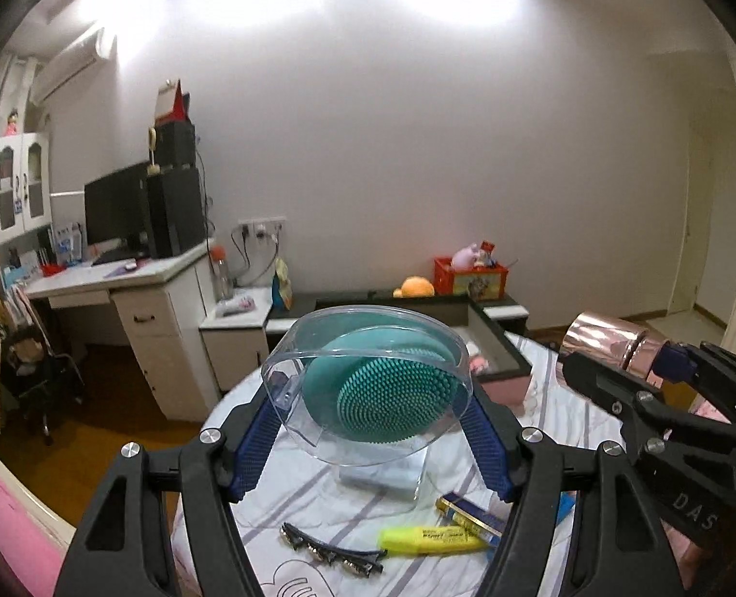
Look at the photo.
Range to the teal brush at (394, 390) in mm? 85 mm
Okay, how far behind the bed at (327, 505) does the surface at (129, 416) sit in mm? 849 mm
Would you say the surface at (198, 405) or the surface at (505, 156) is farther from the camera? the surface at (505, 156)
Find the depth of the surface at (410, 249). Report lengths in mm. 1463 mm
